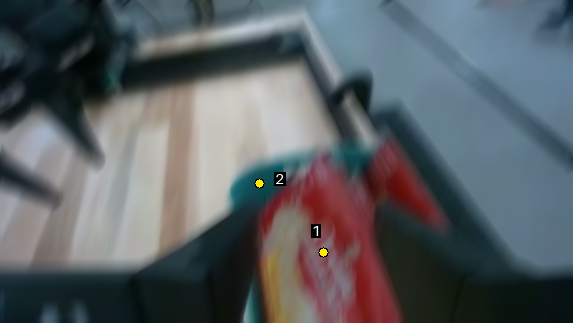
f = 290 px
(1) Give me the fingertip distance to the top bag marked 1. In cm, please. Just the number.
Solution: 10.4
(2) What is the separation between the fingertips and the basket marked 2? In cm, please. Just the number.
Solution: 15.2
